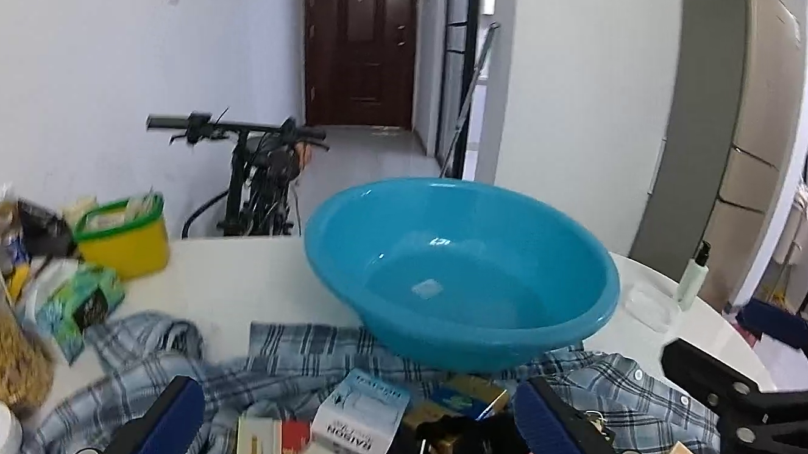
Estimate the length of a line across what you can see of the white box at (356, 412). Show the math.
Real size ≈ 5.4 cm
Opposite edges: (325, 399), (398, 430)
Size in the image = sqrt((398 - 325)^2 + (430 - 399)^2) = 79 px
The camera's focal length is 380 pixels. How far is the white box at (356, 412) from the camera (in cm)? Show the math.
Depth = focal length * real size / size in the image = 380 * 5.4 / 79 = 26.0 cm
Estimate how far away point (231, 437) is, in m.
0.25
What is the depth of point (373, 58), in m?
3.49
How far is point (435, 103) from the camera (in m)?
3.03
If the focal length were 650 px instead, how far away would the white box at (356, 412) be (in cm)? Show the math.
Depth = focal length * real size / size in the image = 650 * 5.4 / 79 = 44.4 cm
